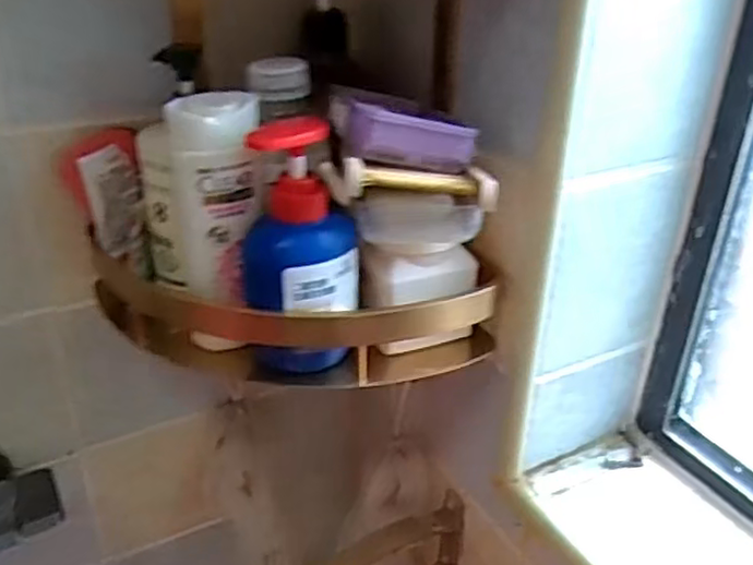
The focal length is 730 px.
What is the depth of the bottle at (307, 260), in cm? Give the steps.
Endpoints: (301, 116), (301, 374)
Real size ≈ 16.6 cm
Apparent size = 374 - 116 = 258 px
Depth = focal length · real size / apparent size = 730 · 16.6 / 258 = 47.0 cm
